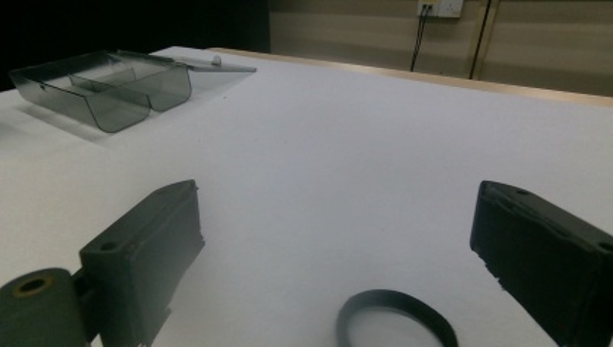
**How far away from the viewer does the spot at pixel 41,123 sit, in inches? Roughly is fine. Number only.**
14

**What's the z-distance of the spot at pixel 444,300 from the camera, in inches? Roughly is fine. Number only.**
6

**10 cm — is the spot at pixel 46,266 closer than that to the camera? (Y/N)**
N.

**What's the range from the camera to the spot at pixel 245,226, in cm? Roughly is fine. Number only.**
20

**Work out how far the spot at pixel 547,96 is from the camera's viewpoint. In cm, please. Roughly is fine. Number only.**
38

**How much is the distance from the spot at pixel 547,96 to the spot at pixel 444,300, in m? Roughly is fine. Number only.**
0.36

